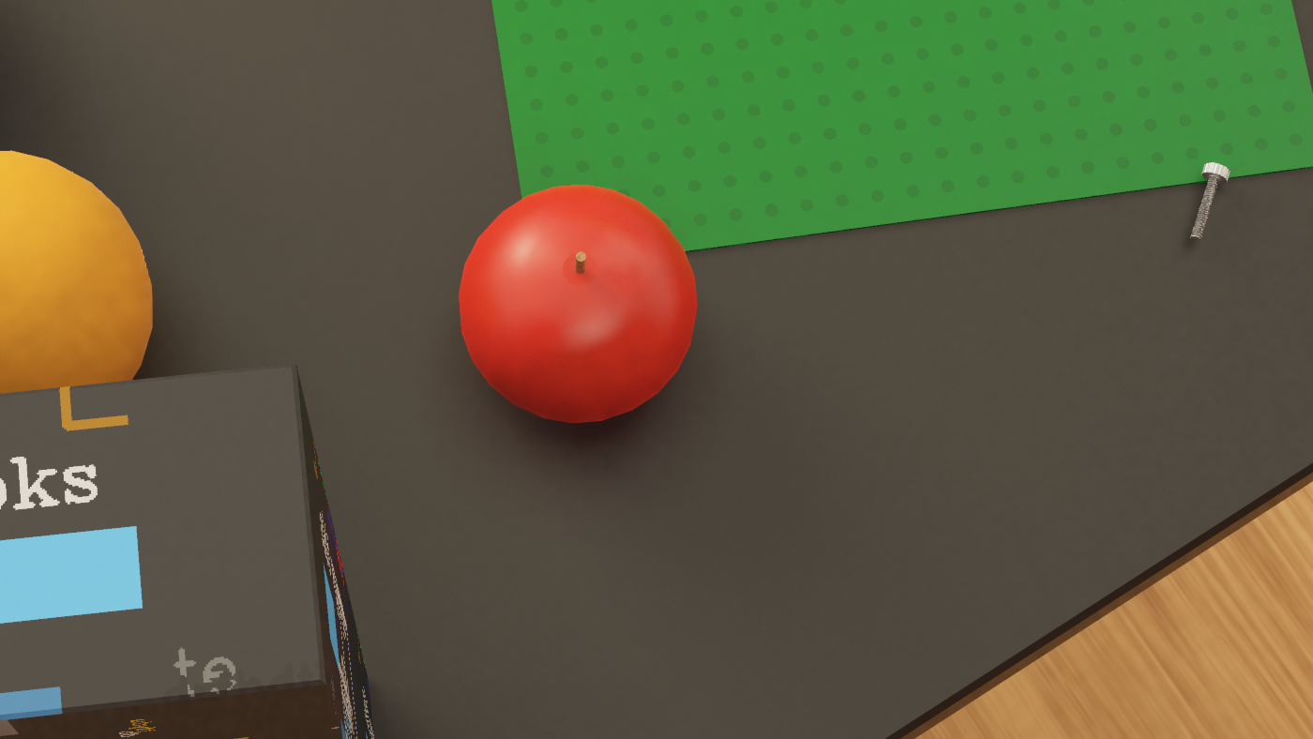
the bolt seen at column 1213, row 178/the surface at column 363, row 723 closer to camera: The surface at column 363, row 723
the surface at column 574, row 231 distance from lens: 80.1 cm
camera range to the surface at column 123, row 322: 79.4 cm
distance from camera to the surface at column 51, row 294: 77.9 cm
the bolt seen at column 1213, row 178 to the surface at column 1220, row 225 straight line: 1.3 cm
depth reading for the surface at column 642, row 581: 83.4 cm
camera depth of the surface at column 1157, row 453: 85.0 cm
